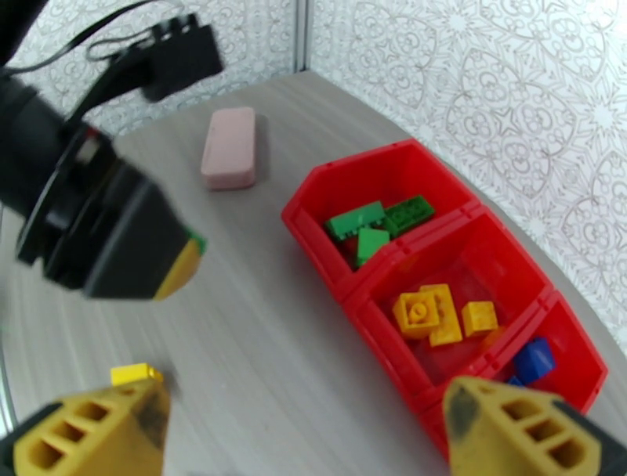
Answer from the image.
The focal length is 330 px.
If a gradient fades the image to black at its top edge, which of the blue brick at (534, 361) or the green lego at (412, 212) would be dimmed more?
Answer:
the green lego
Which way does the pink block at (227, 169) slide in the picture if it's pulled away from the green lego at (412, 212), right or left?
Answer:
left
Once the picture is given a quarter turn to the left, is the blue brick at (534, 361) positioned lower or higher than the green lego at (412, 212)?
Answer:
higher
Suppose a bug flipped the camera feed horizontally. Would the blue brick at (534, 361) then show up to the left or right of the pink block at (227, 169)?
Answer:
left
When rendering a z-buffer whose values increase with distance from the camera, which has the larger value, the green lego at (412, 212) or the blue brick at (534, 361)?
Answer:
the green lego
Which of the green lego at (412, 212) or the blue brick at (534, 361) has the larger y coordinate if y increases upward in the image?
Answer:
the green lego
